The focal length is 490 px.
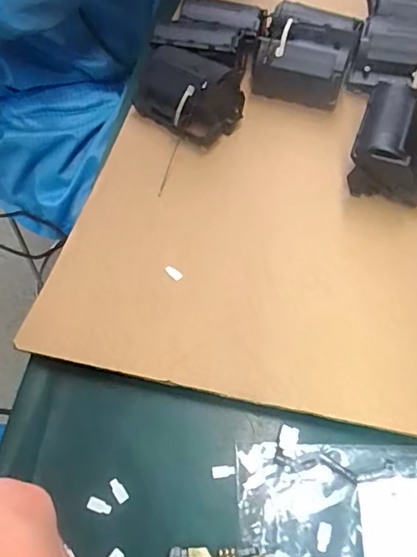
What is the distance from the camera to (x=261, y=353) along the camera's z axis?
0.845 ft

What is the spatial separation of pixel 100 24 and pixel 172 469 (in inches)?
17.77

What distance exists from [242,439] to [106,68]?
18.12 inches

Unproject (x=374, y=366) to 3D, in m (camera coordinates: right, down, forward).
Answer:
(0.084, 0.044, 0.253)

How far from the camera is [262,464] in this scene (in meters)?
0.235

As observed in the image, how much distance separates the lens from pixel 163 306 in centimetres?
27.2

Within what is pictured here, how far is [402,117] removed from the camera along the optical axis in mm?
303

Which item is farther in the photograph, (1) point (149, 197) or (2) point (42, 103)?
(2) point (42, 103)

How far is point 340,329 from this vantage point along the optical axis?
0.876 ft

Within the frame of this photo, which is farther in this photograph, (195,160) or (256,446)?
(195,160)

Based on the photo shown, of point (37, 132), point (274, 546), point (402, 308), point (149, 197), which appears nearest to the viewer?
point (274, 546)

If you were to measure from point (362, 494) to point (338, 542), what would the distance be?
23mm

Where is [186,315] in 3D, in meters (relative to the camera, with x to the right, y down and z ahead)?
(-0.012, 0.020, 0.270)

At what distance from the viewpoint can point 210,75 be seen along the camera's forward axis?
12.71 inches

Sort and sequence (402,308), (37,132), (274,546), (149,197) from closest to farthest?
(274,546), (402,308), (149,197), (37,132)

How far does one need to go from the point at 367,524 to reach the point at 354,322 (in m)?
0.097

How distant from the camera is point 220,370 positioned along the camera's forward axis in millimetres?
251

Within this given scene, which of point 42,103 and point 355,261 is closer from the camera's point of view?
point 355,261

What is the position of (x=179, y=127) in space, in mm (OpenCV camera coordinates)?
(-21, -107, 348)

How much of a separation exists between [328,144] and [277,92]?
0.187ft

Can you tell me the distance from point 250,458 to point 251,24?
0.302 m

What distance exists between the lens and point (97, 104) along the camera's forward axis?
21.59 inches

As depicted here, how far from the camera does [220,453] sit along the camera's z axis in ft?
0.781
